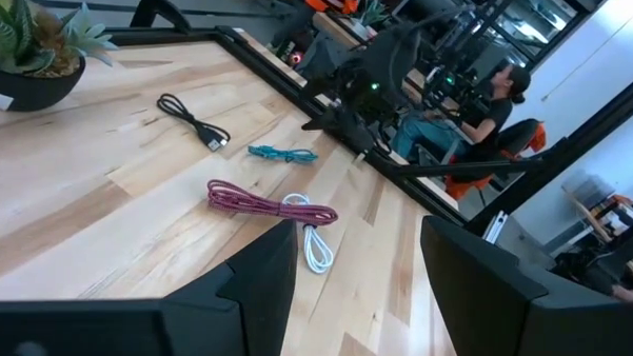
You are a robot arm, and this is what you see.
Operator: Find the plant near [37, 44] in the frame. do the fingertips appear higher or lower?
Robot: Lower.
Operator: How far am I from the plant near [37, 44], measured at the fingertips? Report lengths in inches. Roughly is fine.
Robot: Approximately 14 in.
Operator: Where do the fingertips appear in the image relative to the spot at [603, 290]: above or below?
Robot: Above.
